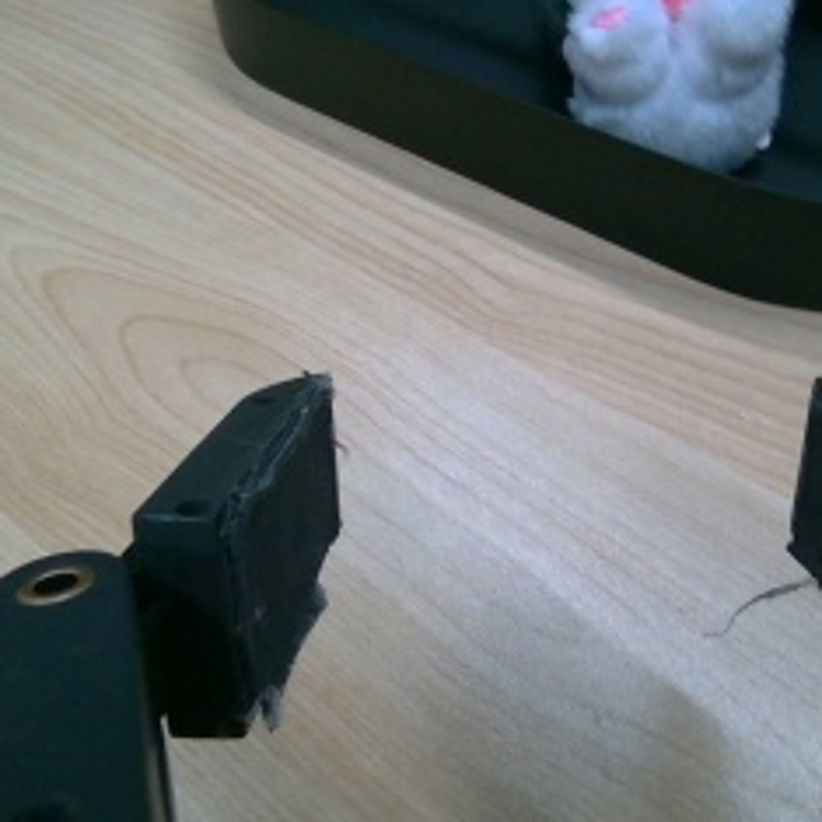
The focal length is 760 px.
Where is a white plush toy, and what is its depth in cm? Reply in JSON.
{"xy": [673, 43], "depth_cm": 18.0}
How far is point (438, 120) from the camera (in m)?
0.207
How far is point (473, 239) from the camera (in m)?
0.198
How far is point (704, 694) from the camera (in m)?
0.123
